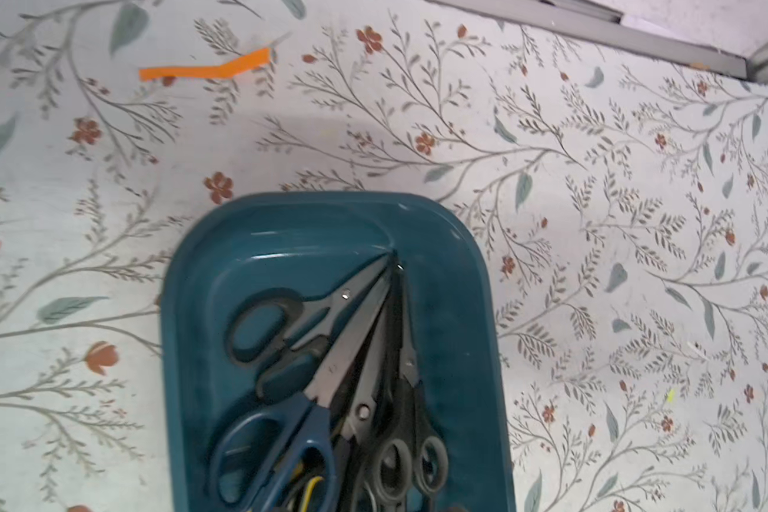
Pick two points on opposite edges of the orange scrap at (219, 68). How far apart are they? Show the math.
Actual size ≈ 6.8 cm
Edge pixels: (146, 81), (272, 59)
Size in the image = √((272 − 146)² + (81 − 59)²) = 128 px
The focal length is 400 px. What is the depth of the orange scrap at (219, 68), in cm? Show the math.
Distance from the camera = focal length × actual size / size in the image = 400 × 6.8 / 128 = 21.2 cm
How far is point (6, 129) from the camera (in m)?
0.187
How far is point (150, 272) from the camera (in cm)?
20.4
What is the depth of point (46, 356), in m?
0.188
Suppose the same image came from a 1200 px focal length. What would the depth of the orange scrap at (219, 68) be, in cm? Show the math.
Distance from the camera = focal length × actual size / size in the image = 1200 × 6.8 / 128 = 63.8 cm
